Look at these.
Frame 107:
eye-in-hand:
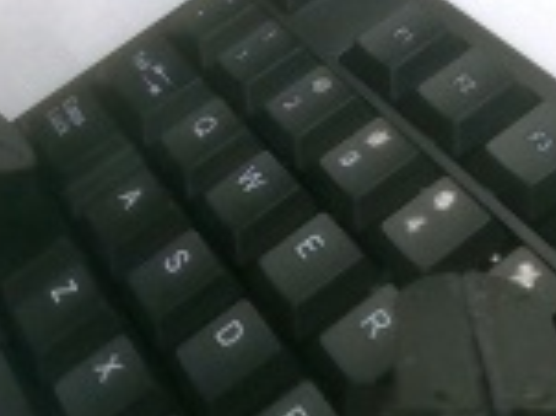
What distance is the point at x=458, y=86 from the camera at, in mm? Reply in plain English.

The point at x=458, y=86 has a depth from the camera of 141 millimetres.

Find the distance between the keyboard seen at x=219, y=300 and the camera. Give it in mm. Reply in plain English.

Measured from the camera, the keyboard seen at x=219, y=300 is 133 millimetres away.

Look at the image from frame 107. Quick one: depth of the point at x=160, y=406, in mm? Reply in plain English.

The point at x=160, y=406 has a depth from the camera of 125 millimetres.

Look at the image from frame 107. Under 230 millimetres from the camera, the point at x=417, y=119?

Yep.

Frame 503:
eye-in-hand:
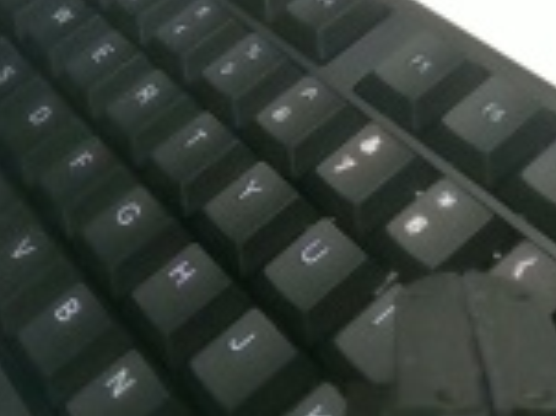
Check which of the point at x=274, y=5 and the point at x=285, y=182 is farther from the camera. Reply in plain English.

Depth comparison of the point at x=274, y=5 and the point at x=285, y=182: the farther is the point at x=274, y=5.

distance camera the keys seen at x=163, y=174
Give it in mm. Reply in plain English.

Along the camera's viewing axis, the keys seen at x=163, y=174 are 156 millimetres out.

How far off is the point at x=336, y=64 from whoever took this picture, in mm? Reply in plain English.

Seen from the camera, the point at x=336, y=64 lies at a depth of 162 millimetres.

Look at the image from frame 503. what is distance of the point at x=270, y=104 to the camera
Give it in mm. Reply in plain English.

Relative to the camera, the point at x=270, y=104 sits at a depth of 156 millimetres.

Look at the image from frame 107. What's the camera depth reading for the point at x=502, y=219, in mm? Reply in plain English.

The picture puts the point at x=502, y=219 at a depth of 125 millimetres.

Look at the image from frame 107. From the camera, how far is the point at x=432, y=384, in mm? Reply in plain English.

The camera is separated from the point at x=432, y=384 by 74 millimetres.

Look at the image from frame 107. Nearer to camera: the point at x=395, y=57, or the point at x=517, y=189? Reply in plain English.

Measured from the camera, the closer of the point at x=395, y=57 and the point at x=517, y=189 is the point at x=517, y=189.

